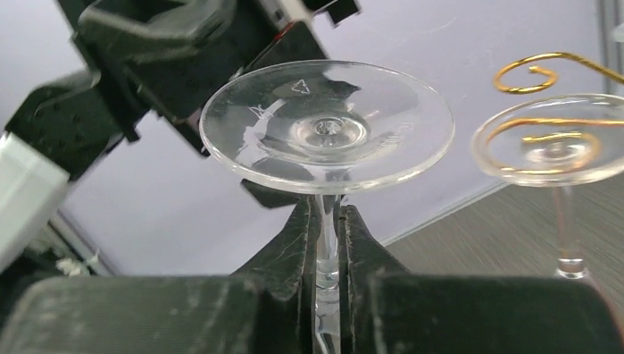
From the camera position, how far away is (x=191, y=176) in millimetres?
664

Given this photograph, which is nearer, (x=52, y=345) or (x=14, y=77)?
(x=52, y=345)

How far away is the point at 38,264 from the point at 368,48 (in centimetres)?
52.8

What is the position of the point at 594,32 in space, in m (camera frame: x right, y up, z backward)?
(0.541, 0.276, -0.692)

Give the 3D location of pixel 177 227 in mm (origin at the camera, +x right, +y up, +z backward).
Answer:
(-235, -88, -694)

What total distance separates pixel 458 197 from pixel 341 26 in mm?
416

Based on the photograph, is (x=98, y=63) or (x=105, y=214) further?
(x=105, y=214)

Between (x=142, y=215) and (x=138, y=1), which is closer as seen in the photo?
(x=138, y=1)

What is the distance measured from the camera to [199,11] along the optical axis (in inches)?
5.58

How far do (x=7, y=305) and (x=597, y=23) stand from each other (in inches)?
38.11

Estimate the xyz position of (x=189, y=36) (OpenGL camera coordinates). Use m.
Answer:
(-0.041, 0.047, -0.130)

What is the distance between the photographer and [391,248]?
689 millimetres

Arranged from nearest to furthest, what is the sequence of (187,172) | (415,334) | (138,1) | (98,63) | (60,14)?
(415,334) → (138,1) → (98,63) → (60,14) → (187,172)

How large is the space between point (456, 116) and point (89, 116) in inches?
24.20

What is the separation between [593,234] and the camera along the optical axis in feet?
1.70

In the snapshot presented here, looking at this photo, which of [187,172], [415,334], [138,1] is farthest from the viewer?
[187,172]

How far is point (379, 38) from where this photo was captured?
630 mm

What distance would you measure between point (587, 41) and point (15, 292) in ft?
3.10

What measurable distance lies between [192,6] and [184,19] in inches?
0.41

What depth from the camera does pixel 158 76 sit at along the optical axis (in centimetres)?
18.4

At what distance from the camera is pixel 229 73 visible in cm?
20.8

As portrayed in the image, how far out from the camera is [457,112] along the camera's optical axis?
70.6 cm

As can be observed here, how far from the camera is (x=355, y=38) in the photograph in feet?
2.04
